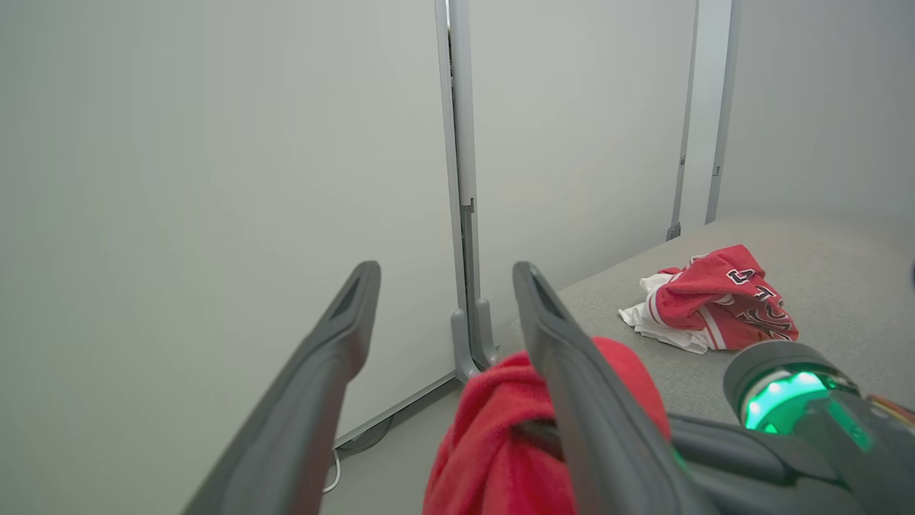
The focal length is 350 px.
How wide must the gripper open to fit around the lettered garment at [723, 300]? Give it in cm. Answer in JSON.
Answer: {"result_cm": 12}
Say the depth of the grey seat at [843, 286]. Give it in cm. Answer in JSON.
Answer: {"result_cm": 54}
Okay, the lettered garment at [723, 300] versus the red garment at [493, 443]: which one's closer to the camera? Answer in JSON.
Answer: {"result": "red garment"}
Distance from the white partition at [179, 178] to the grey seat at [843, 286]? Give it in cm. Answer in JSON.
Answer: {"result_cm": 103}
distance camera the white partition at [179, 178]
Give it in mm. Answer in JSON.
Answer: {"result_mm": 470}
